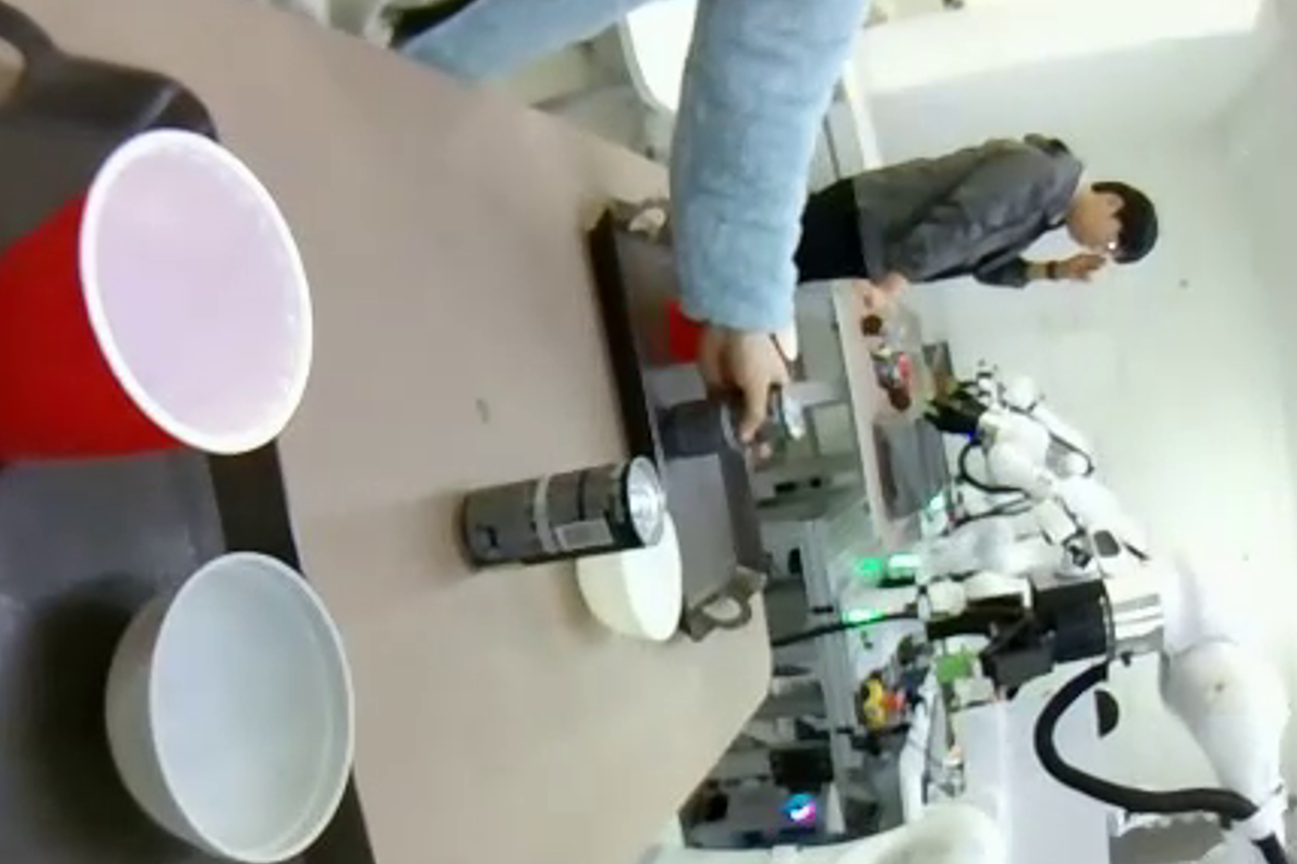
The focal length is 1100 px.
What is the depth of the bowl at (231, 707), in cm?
41.4
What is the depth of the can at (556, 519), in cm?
63.9
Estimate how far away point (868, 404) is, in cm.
231.0
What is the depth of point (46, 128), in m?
0.384
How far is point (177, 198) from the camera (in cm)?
31.1
